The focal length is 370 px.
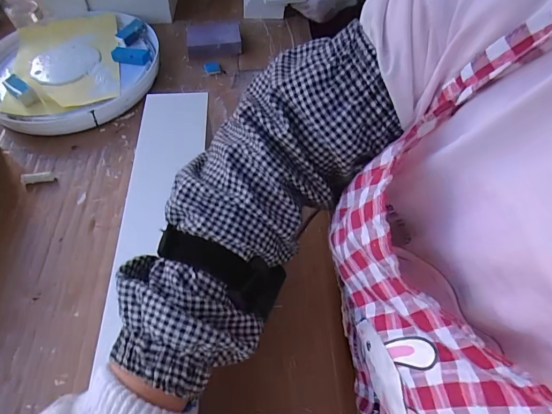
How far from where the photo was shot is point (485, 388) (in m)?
0.193

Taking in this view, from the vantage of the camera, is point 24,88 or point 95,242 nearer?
point 95,242

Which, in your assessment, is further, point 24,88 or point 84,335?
point 24,88

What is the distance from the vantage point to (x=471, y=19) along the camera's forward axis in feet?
0.611

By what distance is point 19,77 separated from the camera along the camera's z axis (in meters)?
0.549

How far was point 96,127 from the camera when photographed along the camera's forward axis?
0.547 metres

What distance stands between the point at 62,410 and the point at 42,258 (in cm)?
27.1

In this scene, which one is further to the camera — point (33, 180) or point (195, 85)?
point (195, 85)

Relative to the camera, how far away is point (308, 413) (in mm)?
384

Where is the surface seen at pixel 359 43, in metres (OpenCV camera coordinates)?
(0.052, -0.104, 0.232)

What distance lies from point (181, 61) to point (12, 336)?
494 millimetres

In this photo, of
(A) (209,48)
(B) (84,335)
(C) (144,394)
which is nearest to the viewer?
(C) (144,394)

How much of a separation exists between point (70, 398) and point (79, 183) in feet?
1.090

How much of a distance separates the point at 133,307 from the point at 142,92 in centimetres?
43.1

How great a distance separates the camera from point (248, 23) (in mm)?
713

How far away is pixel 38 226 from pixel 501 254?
503 millimetres

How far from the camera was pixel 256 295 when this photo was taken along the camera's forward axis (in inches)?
11.16

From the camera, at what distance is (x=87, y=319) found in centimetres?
40.8

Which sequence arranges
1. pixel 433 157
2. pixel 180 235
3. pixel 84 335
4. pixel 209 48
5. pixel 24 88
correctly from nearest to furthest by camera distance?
pixel 433 157 → pixel 180 235 → pixel 84 335 → pixel 24 88 → pixel 209 48

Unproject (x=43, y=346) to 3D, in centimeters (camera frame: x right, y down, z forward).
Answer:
(-25.0, 14.9, 38.6)

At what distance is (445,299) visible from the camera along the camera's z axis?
0.208m

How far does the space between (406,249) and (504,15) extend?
0.419 ft

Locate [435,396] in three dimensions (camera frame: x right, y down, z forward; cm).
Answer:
(7.9, 9.5, 20.9)
